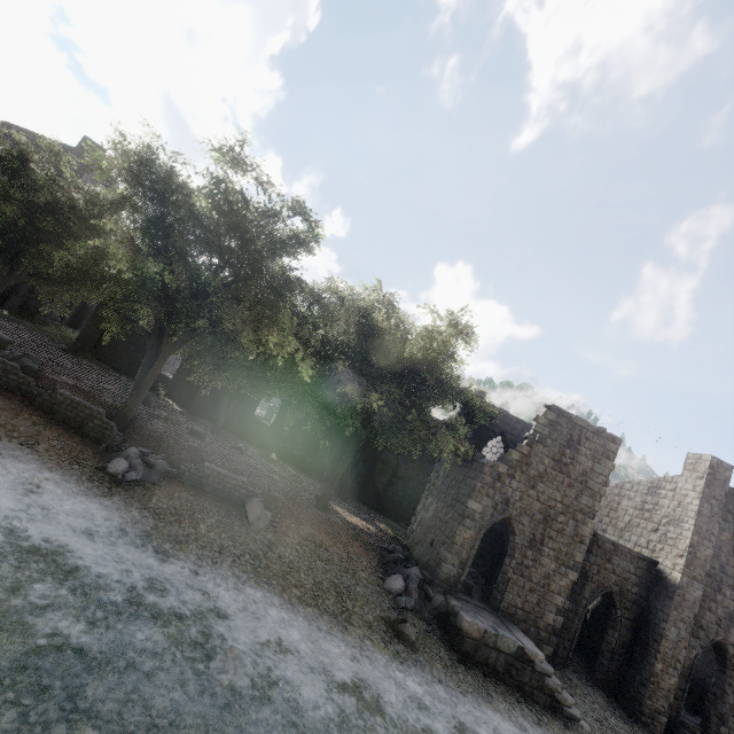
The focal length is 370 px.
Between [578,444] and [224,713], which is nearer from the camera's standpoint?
[224,713]

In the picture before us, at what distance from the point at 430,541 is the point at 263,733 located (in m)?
12.1

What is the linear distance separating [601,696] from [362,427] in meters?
16.1

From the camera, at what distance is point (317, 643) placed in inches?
400

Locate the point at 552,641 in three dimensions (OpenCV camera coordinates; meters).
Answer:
(8.15, 12.09, 16.16)

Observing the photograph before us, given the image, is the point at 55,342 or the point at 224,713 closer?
the point at 224,713

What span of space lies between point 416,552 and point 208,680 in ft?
43.6

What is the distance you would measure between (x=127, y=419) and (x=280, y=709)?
11.7 metres

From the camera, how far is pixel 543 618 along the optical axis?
53.3 ft

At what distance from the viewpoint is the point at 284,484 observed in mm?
19453

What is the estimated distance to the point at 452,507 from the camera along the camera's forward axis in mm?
17859

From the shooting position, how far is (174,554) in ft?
34.0

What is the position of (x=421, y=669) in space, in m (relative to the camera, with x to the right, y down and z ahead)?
(1.73, 9.58, 11.63)

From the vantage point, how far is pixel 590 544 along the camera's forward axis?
1825 centimetres

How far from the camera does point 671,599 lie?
17.2m

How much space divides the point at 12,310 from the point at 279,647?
30.6 metres

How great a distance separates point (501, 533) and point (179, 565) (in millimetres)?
17255

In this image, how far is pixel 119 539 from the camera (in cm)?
983

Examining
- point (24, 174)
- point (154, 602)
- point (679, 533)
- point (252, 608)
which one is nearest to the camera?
point (154, 602)

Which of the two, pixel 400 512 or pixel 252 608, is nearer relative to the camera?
pixel 252 608

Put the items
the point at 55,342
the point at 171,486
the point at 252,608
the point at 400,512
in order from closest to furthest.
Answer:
the point at 252,608 → the point at 171,486 → the point at 55,342 → the point at 400,512

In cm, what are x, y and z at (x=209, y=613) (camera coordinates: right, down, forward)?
(-395, 617, 920)

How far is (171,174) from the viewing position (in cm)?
1388
